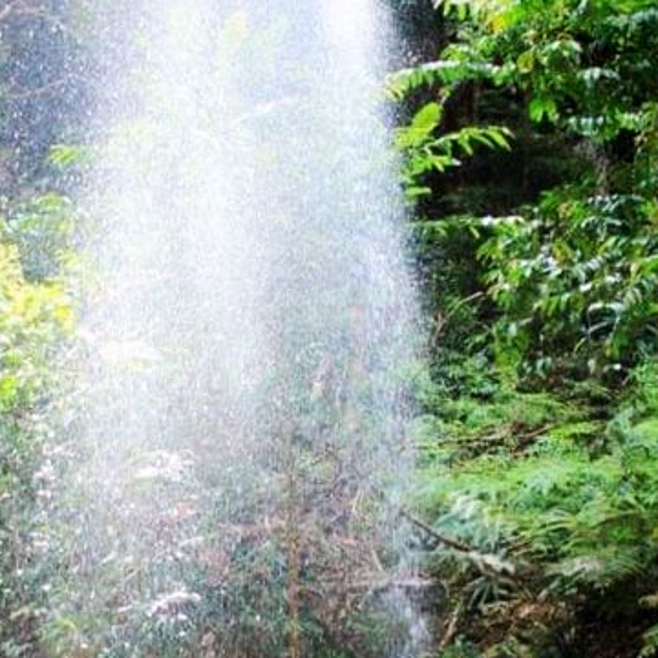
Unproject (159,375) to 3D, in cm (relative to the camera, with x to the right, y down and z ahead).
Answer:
(-81, 22, 446)

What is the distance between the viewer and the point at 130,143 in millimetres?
4550

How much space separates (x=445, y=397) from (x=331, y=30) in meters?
3.37

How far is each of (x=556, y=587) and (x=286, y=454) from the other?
4.30ft

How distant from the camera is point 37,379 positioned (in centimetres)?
440

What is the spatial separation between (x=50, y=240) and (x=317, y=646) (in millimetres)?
3218

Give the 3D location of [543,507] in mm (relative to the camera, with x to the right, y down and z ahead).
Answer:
(1029, 862, 4620)

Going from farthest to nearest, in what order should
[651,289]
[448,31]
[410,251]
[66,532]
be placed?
[448,31] → [410,251] → [66,532] → [651,289]

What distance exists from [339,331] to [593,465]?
139 centimetres

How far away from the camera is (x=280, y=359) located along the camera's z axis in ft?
14.3

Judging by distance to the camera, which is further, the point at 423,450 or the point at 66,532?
the point at 423,450

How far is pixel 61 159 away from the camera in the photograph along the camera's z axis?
14.8 ft

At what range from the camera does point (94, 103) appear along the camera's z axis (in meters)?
9.82

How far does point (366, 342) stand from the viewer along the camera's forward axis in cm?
482

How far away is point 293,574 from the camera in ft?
13.3

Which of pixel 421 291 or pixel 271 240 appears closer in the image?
pixel 271 240

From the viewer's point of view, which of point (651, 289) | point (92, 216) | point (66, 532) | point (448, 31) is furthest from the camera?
point (448, 31)

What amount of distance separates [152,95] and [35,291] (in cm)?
111

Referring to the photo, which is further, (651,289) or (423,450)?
(423,450)

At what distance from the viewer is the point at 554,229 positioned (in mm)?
4172

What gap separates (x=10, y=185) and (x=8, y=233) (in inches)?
144

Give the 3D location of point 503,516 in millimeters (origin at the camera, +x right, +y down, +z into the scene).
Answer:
(791, 857, 4354)

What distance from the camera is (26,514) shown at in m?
4.41
